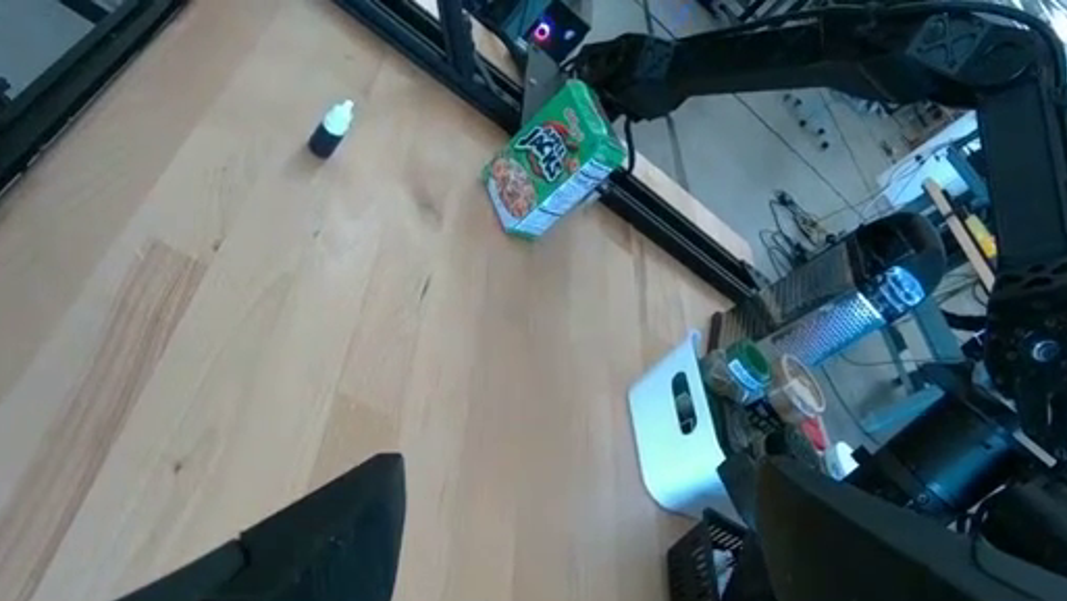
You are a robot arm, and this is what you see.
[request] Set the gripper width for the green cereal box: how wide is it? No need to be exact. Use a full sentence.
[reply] The width of the green cereal box is 9 centimetres.
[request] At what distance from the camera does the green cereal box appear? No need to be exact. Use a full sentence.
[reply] The estimated depth of the green cereal box from the camera is 58 centimetres.
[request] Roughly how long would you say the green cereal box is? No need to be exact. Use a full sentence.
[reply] Measured end to end, the green cereal box is approximately 13 centimetres.
